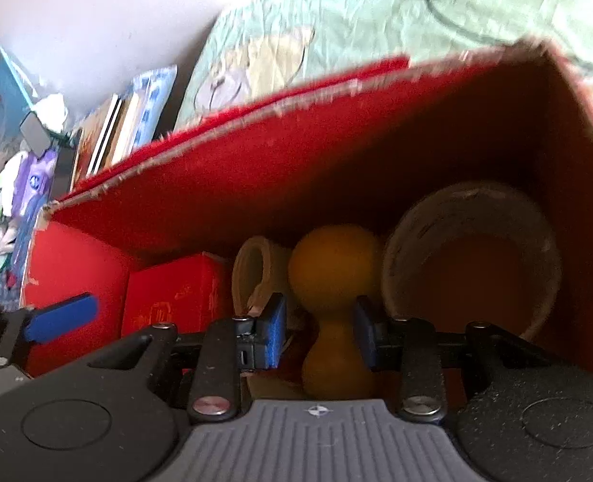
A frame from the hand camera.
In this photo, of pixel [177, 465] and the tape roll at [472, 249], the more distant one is the tape roll at [472, 249].
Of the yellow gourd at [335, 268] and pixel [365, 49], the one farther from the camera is pixel [365, 49].
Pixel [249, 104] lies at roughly 5 in from the camera.
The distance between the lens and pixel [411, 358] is 3 in.
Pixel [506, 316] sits 7 in from the camera.
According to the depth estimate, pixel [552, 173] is 5 in from the camera.
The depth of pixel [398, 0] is 12 in.
